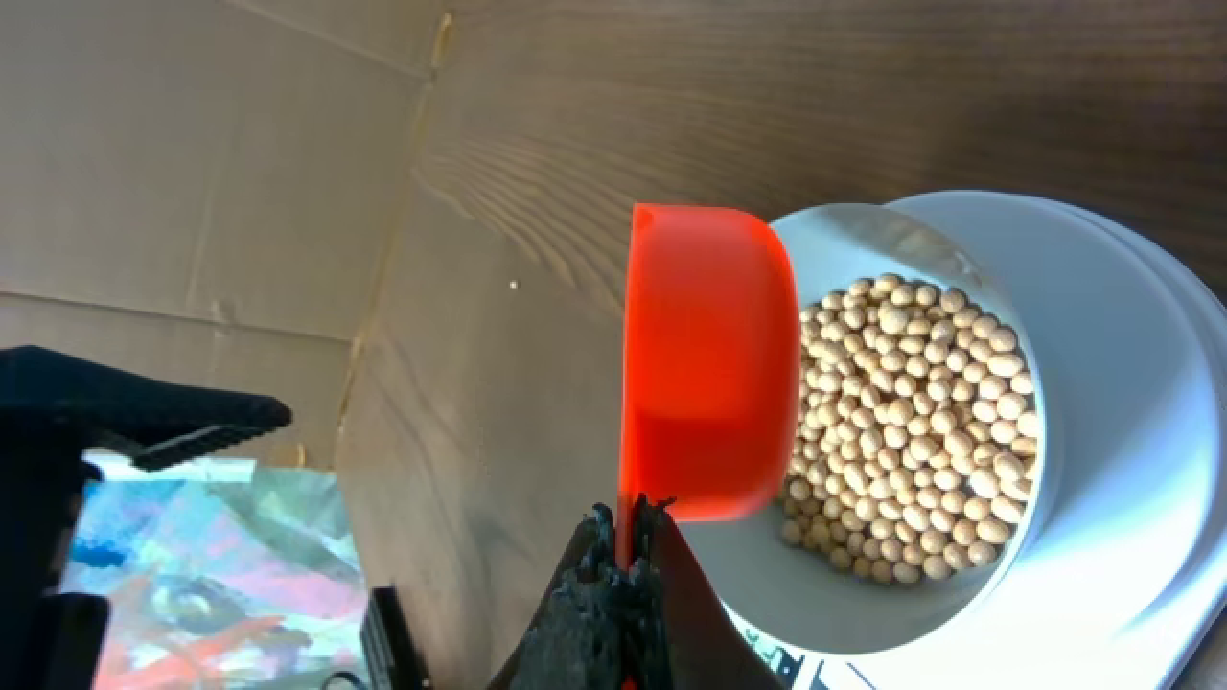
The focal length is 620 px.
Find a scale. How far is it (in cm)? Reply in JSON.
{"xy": [1097, 616], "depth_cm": 14.9}
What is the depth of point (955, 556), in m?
0.17
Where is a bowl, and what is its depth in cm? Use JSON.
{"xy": [829, 612], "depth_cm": 17.7}
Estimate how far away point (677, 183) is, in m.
0.36
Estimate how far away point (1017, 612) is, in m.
0.16
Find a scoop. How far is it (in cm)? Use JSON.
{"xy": [714, 338], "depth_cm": 11.5}
